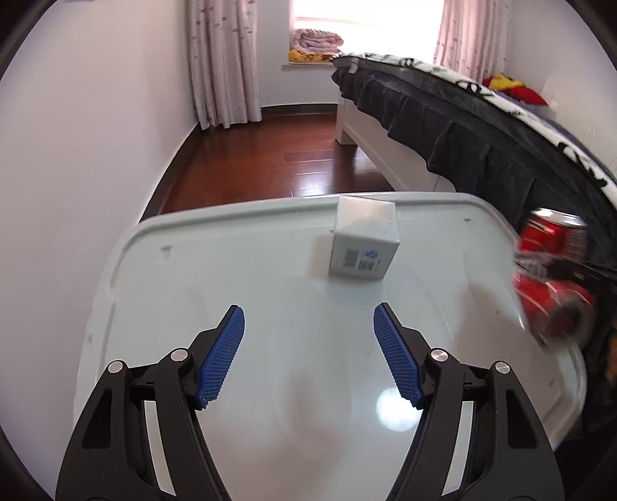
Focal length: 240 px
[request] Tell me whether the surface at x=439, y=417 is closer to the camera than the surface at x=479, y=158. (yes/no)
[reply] Yes
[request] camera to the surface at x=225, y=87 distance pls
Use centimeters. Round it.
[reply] About 132 centimeters
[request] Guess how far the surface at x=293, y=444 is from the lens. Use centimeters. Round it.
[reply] About 14 centimeters
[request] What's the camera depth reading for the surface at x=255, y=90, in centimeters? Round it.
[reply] About 142 centimeters
